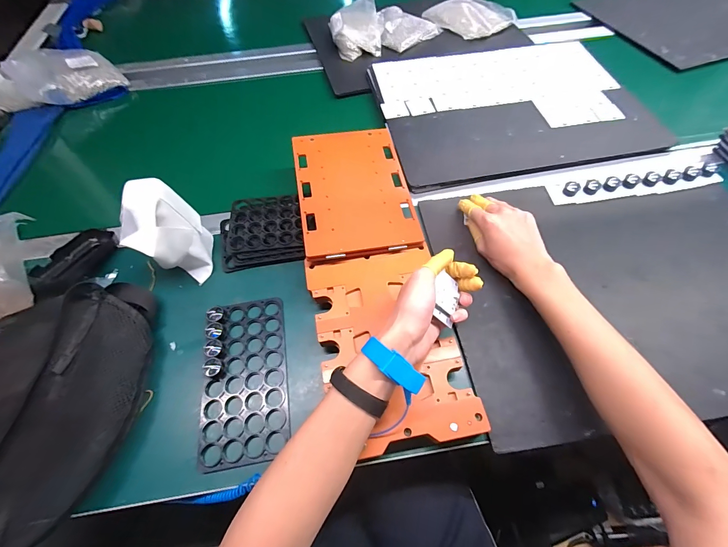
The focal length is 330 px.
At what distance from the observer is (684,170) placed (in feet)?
1.744

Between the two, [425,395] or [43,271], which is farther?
[43,271]

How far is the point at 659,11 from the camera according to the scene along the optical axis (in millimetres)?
801

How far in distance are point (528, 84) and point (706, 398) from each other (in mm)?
594

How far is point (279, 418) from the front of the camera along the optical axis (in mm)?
381

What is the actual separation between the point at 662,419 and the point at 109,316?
1.945ft

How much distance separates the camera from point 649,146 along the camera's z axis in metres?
0.585

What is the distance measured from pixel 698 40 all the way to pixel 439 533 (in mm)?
1125

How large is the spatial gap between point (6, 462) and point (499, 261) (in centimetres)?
59.3

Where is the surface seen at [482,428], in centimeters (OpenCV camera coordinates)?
(12.3, 15.9, 34.1)

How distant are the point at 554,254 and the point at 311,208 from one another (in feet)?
1.168

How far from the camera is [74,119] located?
715 millimetres

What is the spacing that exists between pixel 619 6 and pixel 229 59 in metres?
0.959

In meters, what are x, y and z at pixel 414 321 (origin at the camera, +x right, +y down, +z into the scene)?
(0.049, 0.047, 0.320)

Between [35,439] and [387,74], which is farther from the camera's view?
[387,74]

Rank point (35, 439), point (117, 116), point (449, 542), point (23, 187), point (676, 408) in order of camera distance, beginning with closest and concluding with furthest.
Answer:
point (676, 408), point (35, 439), point (449, 542), point (23, 187), point (117, 116)

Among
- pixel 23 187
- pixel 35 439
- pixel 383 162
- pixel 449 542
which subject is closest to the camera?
pixel 35 439

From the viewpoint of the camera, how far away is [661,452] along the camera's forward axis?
0.276 m

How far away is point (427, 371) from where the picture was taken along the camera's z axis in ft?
1.225

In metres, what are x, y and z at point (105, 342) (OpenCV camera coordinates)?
(-0.316, 0.085, 0.405)

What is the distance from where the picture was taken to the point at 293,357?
0.417m

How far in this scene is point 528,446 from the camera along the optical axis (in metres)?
0.356

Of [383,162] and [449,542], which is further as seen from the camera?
[383,162]
